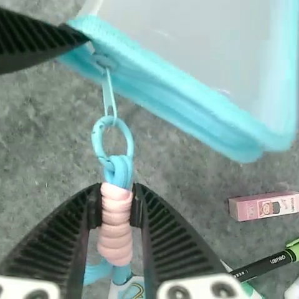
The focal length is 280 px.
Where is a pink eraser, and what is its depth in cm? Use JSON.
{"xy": [267, 206], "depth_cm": 22.9}
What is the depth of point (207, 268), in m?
0.084
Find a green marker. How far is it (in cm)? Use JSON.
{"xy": [283, 254], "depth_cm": 23.2}
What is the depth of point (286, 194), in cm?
23.7
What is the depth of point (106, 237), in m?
0.126
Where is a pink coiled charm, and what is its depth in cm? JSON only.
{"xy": [116, 227], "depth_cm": 12.5}
